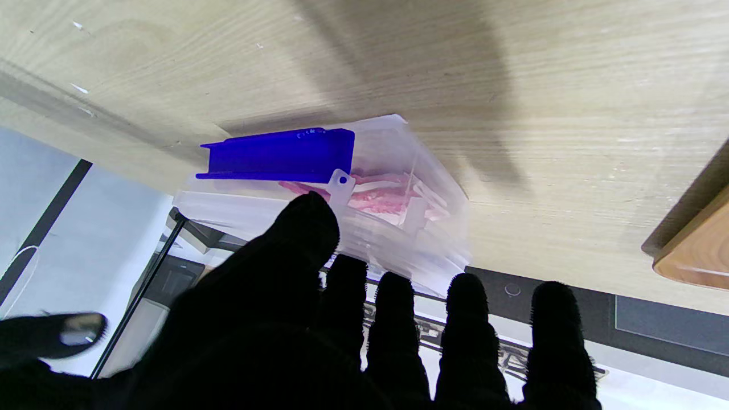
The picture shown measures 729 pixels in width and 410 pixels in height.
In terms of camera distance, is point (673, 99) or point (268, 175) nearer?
point (673, 99)

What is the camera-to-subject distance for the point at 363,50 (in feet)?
0.401

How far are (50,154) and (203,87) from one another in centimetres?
98.8

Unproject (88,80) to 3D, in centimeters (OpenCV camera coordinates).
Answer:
(-21.4, -9.5, 23.2)

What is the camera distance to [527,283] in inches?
17.79

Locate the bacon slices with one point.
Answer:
[381,197]

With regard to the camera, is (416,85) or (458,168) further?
(458,168)

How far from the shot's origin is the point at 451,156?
0.175 m

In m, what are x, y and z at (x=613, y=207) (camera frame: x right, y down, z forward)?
(0.134, 0.001, 0.173)

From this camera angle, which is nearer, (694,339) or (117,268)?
(694,339)

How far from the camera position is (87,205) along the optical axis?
2.874 feet

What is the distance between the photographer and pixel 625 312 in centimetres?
40.5

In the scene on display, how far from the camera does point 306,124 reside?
0.192m

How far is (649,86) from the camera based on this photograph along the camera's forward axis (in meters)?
0.098

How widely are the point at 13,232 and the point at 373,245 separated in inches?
44.20

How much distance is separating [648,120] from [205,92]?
223mm

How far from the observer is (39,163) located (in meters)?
0.805

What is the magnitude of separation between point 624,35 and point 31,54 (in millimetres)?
354
